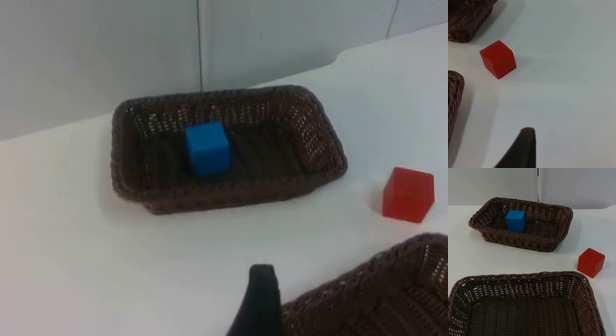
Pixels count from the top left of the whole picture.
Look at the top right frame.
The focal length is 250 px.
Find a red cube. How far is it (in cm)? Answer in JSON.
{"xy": [498, 59], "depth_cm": 48.1}
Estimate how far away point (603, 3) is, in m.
0.655
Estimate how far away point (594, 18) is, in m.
0.619
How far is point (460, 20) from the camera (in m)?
0.625
